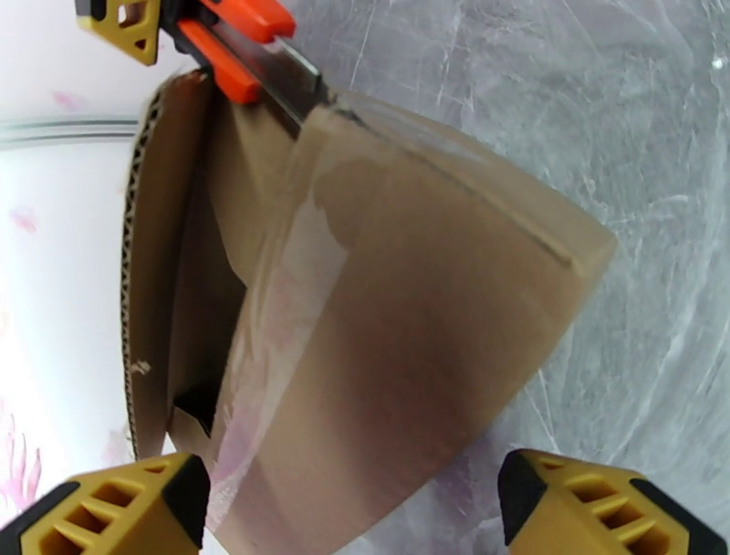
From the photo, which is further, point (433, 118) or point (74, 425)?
point (74, 425)

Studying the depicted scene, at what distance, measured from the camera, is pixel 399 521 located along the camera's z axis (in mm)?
317

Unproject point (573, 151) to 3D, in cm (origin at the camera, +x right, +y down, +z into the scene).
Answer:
(12.4, -7.6, 18.3)

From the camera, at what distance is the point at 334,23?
0.996 feet

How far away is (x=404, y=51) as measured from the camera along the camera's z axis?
25.5 cm

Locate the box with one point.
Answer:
(411, 300)

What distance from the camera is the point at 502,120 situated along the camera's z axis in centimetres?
21.2

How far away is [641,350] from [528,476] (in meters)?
0.149

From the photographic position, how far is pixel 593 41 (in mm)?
154

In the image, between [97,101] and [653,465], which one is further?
[97,101]

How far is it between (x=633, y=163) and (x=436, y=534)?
0.327 m

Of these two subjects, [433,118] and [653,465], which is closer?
[653,465]

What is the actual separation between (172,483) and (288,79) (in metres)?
0.097

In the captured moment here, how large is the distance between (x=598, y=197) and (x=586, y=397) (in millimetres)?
117

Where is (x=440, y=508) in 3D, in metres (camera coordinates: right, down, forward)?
(0.071, 0.190, 0.280)

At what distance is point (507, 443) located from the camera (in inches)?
9.20

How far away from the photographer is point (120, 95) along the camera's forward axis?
0.435 m

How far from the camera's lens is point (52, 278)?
1.241 feet
